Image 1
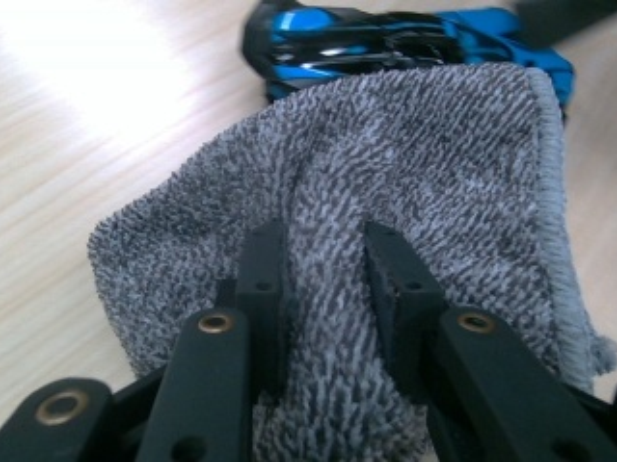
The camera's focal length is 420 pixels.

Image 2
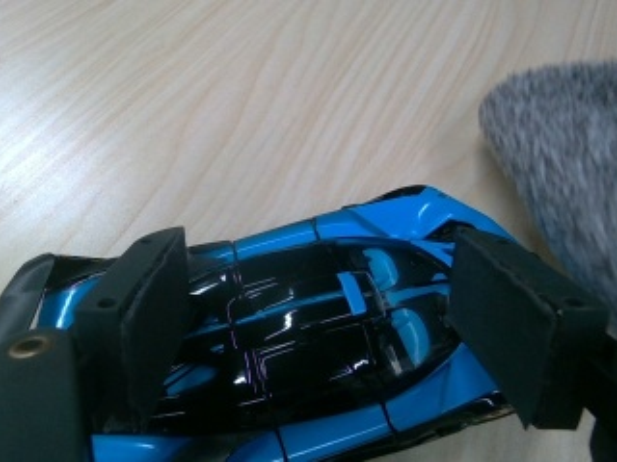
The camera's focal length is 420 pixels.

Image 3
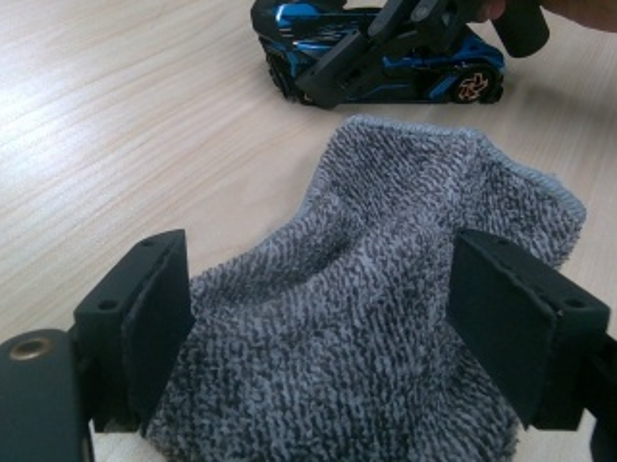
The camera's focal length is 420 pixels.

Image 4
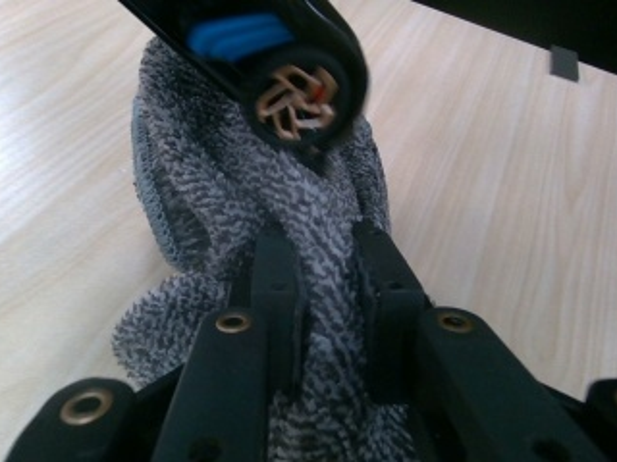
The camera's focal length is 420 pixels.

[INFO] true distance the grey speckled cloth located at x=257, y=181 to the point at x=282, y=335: 4 centimeters
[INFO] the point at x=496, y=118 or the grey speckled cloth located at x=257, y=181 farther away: The point at x=496, y=118
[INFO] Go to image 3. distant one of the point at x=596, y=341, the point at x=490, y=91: The point at x=490, y=91
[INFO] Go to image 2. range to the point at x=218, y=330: 9 centimeters
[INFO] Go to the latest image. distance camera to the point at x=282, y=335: 8 centimeters
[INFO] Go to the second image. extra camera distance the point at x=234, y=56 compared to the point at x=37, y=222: 6 centimeters
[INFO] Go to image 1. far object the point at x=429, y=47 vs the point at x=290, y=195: The point at x=429, y=47
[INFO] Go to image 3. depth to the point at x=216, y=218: 17 centimeters
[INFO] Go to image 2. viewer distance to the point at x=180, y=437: 8 centimeters
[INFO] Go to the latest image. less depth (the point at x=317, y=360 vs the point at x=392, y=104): The point at x=317, y=360
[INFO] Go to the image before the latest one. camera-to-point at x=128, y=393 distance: 6 centimeters
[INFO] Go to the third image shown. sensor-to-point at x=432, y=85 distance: 24 centimeters
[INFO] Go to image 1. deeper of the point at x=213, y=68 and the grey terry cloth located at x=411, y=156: The point at x=213, y=68
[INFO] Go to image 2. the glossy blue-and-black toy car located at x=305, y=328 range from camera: 9 centimeters
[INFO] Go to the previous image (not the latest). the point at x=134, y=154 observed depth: 19 centimeters
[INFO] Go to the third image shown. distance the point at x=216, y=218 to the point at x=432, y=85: 15 centimeters
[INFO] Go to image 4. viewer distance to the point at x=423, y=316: 8 centimeters
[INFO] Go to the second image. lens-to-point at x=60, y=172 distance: 17 centimeters
